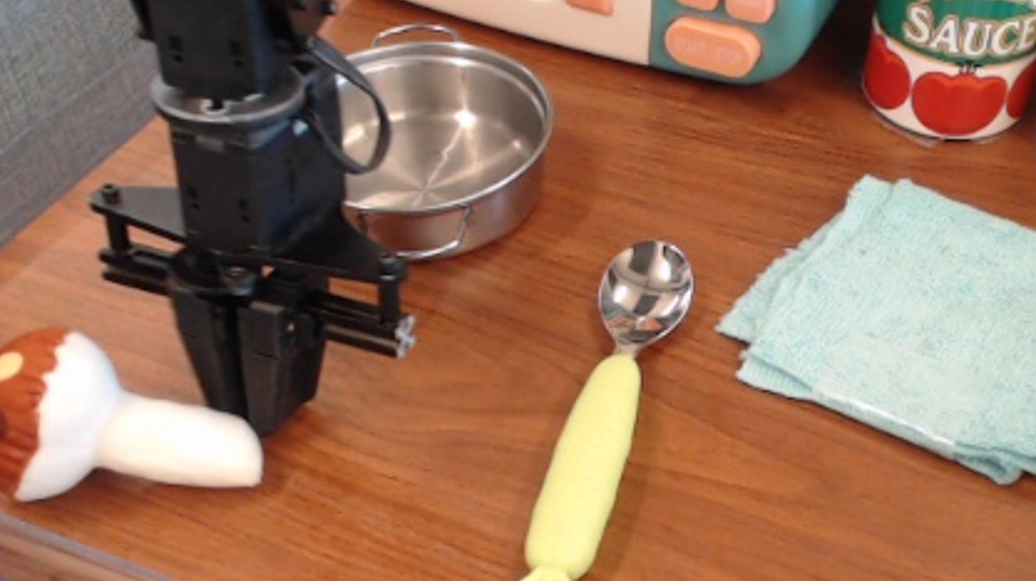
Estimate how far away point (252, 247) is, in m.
0.43
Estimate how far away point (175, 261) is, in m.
0.46
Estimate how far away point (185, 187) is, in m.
0.43
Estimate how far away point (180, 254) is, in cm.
45.0
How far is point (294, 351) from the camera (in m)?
0.45
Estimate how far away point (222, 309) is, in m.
0.45
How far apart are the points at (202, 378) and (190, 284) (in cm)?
3.4
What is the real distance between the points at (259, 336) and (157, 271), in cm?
4.2
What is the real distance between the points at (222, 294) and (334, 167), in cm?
5.1
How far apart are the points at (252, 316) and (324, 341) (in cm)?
3.3
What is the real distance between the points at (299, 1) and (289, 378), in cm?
11.2
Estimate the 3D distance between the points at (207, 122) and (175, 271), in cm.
6.4
